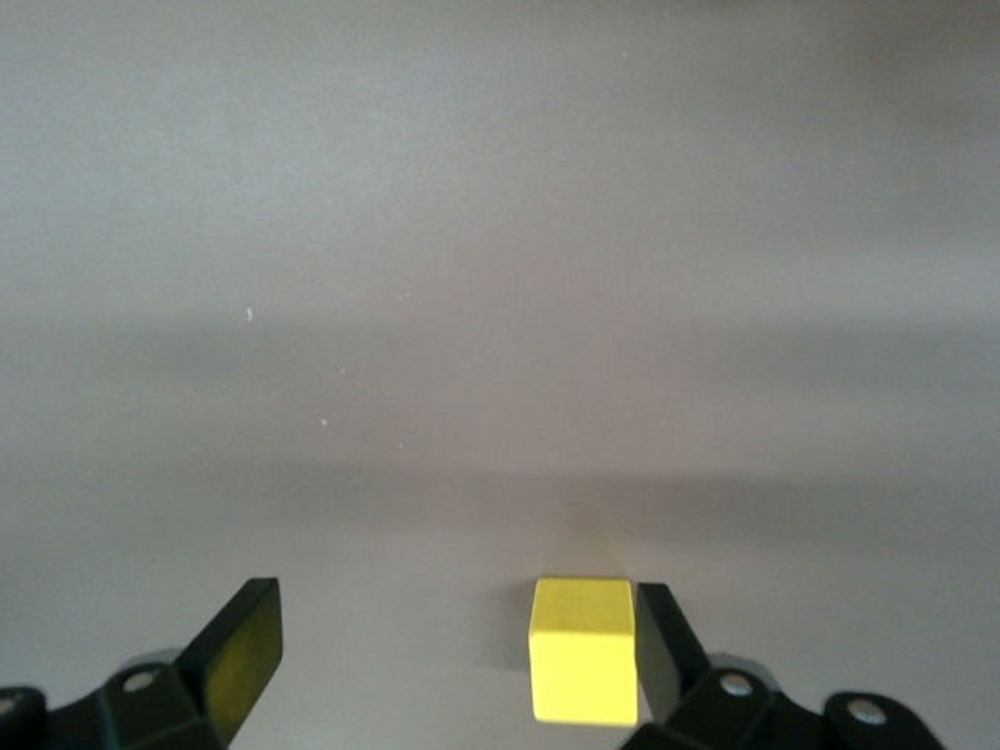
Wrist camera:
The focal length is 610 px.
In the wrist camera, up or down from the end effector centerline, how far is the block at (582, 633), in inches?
Moving 2.9 inches down aligns it.
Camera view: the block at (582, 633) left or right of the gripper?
That's right.
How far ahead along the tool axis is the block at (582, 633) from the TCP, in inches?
About 4.3 inches along the axis.
